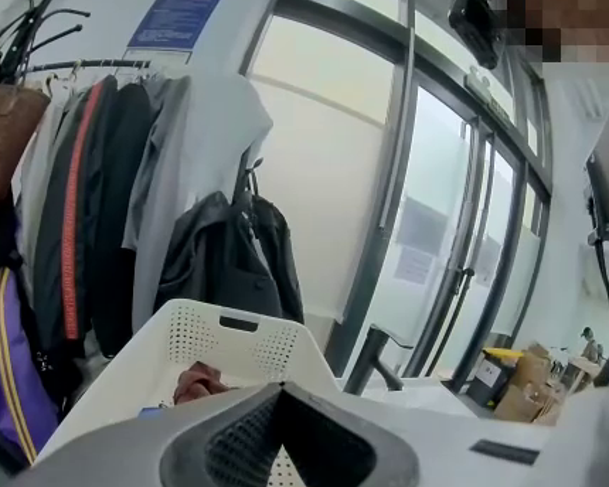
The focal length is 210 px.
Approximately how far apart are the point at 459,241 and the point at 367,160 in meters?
0.918

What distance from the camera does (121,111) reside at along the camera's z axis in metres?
0.366

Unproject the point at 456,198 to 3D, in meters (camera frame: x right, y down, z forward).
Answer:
(1.115, -0.356, 1.448)

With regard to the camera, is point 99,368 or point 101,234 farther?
point 99,368

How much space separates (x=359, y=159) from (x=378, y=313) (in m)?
0.963

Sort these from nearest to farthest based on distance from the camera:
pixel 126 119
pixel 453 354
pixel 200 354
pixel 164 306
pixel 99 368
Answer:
pixel 164 306 → pixel 200 354 → pixel 126 119 → pixel 99 368 → pixel 453 354

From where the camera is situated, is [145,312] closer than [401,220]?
Yes

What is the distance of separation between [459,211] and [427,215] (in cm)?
35.5

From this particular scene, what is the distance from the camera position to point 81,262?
32.4 centimetres

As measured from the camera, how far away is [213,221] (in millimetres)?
517

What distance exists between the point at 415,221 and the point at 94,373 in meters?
1.804

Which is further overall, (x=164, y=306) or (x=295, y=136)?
(x=295, y=136)

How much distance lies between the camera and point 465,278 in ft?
4.806

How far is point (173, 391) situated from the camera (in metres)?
0.259

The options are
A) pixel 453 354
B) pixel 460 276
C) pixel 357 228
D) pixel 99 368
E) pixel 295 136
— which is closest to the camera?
pixel 99 368

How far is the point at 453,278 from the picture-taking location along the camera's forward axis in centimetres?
146.6

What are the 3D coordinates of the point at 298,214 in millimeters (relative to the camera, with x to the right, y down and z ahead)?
(-32, -156, 1153)

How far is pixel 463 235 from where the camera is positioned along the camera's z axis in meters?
1.449

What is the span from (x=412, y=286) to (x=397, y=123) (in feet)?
3.401

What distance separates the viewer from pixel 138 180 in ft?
1.284

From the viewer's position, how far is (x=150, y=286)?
384 mm

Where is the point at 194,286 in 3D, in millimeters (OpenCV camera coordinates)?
(-276, 104, 488)

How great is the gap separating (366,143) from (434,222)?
2.281ft
